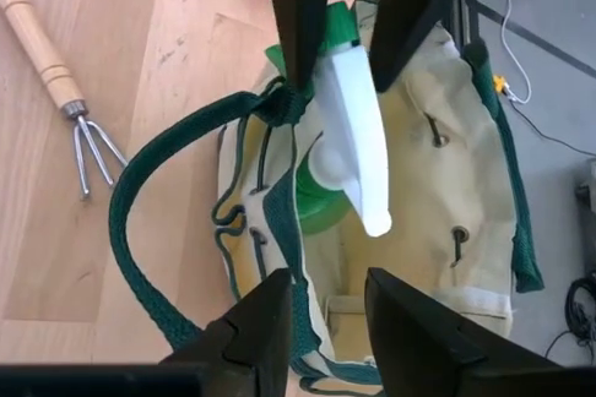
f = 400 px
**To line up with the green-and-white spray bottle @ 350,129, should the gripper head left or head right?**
right

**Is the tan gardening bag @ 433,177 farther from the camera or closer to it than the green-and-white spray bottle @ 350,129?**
farther

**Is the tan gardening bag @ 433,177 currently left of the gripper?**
nope

